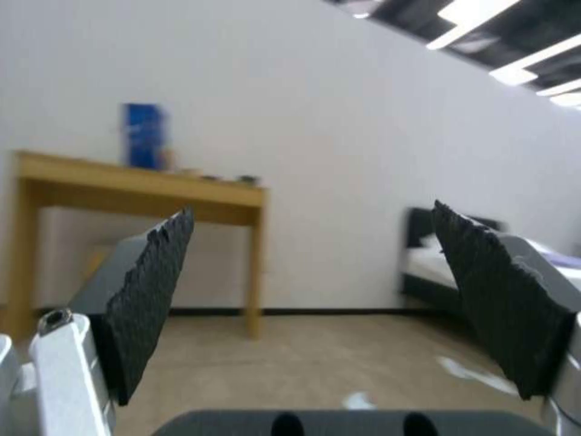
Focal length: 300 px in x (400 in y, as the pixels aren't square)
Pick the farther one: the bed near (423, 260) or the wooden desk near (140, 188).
bed
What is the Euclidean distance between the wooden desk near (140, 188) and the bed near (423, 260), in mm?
2343
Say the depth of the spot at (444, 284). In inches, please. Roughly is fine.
96
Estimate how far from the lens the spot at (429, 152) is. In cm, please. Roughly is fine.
304
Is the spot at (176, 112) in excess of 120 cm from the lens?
Yep.
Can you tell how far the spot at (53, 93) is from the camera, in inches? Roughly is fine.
77
